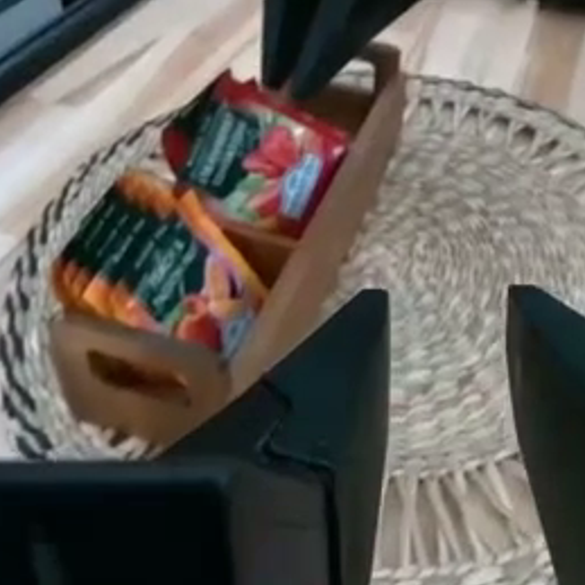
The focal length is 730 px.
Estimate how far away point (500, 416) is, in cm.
32.0
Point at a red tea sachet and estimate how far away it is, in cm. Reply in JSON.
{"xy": [254, 152], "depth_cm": 34.7}
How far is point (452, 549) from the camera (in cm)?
27.3
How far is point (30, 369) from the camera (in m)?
0.32
